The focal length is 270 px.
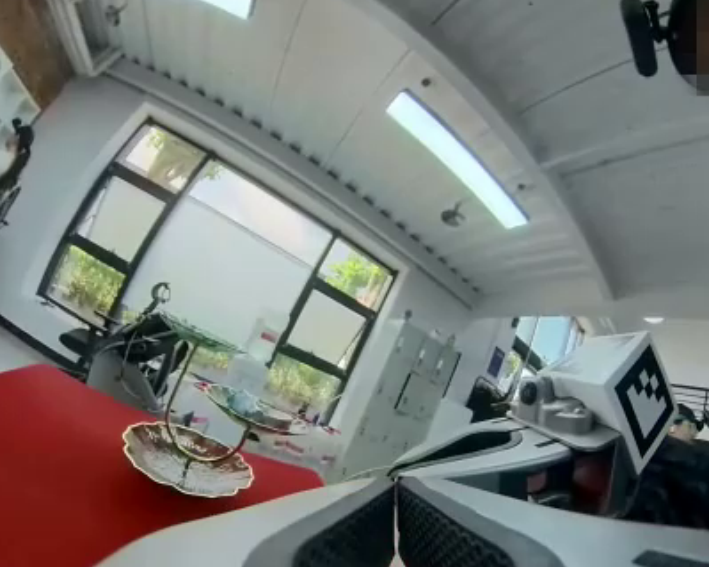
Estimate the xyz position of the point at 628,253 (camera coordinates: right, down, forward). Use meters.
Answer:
(2.292, -0.395, 1.649)

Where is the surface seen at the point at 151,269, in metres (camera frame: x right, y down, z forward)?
(-2.097, -0.226, 2.565)

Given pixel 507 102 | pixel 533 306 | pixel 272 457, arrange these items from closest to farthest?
pixel 507 102 → pixel 272 457 → pixel 533 306

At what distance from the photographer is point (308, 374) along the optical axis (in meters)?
3.04

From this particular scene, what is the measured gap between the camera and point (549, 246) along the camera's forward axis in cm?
220.0

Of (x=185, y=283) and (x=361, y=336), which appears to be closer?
(x=185, y=283)

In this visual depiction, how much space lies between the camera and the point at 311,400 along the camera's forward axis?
298.9cm

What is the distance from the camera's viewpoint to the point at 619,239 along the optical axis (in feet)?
5.33

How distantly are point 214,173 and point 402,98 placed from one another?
2400 mm

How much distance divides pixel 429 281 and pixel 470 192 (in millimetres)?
1422

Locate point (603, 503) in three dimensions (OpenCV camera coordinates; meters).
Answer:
(0.135, 0.115, 0.077)

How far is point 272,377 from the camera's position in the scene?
2888 mm

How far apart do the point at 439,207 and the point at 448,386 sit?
88.27 inches

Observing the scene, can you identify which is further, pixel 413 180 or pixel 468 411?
pixel 468 411

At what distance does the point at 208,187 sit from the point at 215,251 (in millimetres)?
741

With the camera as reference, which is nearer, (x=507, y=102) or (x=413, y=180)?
(x=507, y=102)

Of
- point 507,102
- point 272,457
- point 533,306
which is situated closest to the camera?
point 507,102

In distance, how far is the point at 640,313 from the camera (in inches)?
64.60

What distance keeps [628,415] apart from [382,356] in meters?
2.71

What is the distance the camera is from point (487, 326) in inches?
147.75

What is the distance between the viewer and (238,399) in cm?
45.0

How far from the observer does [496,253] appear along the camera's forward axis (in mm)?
2739

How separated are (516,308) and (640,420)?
3358 millimetres
